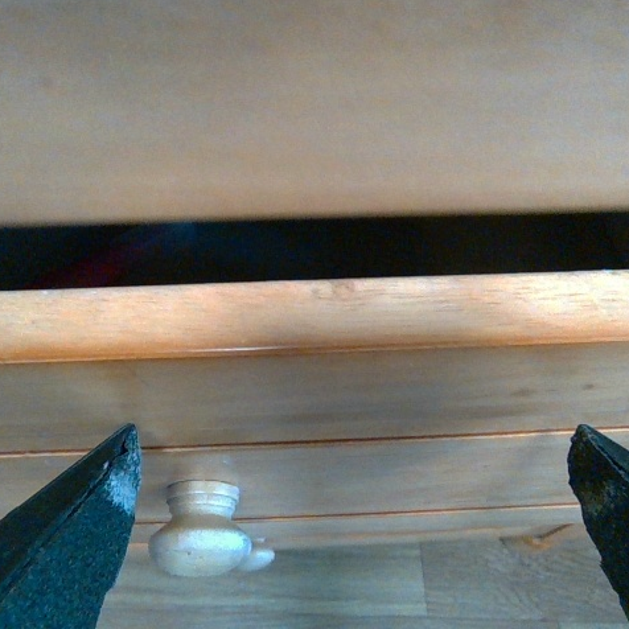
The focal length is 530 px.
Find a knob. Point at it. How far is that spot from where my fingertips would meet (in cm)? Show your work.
Where the fingertips would meet: pixel (342, 436), depth ≈ 10.0 cm
Knob: pixel (201, 530), depth ≈ 11.2 cm
Ahead = object depth - fingertip depth = 11.2 - 10.0 = 1.2 cm
Right of the fingertips ≈ -2.9 cm
Down from the fingertips ≈ 2.3 cm
Distance = √(ahead² + right² + down²) = √(1.2² + (-2.9)² + 2.3²) = 3.9 cm
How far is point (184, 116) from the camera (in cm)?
6.5
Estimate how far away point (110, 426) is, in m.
0.097
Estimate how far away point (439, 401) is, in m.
0.091
